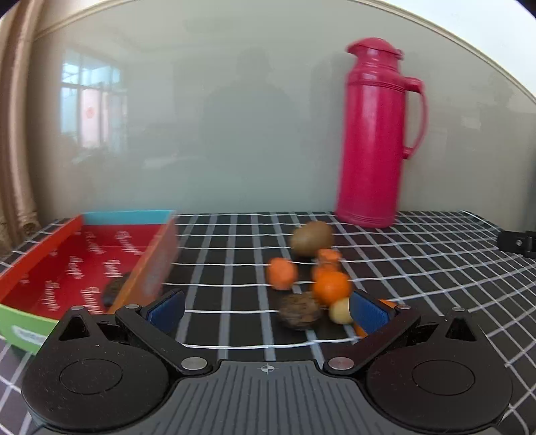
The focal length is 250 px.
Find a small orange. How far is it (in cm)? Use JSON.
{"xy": [281, 272], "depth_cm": 27.4}
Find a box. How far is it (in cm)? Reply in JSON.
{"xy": [67, 269], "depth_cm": 26.9}
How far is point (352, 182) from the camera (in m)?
0.459
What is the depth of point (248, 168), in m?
0.520
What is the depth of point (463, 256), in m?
0.344
